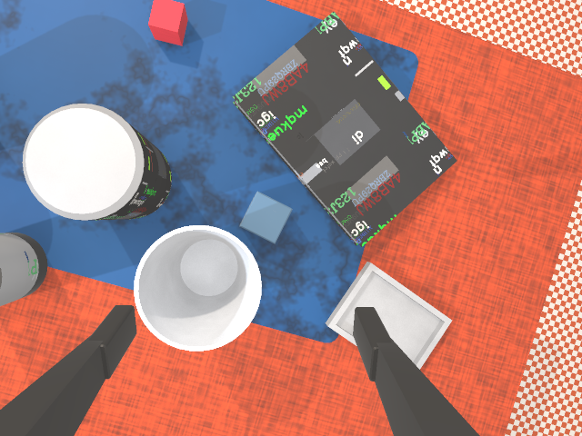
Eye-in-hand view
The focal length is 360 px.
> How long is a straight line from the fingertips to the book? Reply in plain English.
Roughly 238 mm.
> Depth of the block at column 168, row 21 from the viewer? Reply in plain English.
Around 312 mm.
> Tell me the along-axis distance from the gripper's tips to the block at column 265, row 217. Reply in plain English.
About 168 mm along the axis.
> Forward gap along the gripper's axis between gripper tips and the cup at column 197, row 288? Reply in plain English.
173 mm or so.
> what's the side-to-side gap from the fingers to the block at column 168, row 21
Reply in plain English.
Maybe 77 mm left.
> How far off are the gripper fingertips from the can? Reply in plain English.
Roughly 146 mm.
